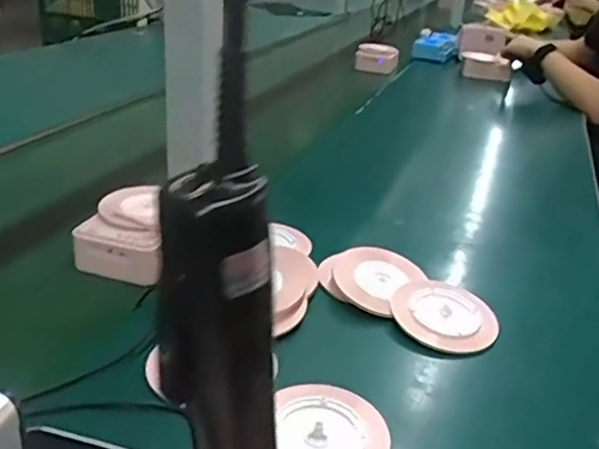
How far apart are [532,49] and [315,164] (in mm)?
553

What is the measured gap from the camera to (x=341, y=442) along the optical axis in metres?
0.459

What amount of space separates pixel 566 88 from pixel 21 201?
1.127 meters

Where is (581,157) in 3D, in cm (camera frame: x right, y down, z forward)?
(57.4, -13.7, 127.6)

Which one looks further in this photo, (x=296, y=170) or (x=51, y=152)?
(x=296, y=170)

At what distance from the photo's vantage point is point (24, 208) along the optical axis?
0.976 meters

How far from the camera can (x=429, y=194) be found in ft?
4.444

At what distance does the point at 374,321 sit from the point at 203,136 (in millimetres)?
232

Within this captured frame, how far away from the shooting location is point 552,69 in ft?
4.511

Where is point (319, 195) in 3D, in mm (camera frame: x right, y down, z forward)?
(46, -66, 1464)

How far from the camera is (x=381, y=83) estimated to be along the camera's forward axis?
152.7 centimetres

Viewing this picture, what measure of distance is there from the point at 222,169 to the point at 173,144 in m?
0.380

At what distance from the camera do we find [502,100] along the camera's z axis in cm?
142.7

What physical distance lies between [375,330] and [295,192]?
3.000ft

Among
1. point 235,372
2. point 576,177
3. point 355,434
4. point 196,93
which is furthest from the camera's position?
point 576,177

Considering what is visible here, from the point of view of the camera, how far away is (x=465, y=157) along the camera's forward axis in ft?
4.341

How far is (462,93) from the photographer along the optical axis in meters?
1.405

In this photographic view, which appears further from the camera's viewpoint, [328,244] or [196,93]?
[328,244]

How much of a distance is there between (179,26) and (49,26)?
1985mm

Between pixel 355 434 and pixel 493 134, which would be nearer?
pixel 355 434

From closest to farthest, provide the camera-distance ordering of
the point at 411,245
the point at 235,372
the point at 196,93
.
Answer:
the point at 235,372, the point at 196,93, the point at 411,245

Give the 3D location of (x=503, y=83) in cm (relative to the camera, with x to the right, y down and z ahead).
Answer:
(46.7, -32.4, 144.6)

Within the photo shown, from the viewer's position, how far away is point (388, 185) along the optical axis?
1381mm
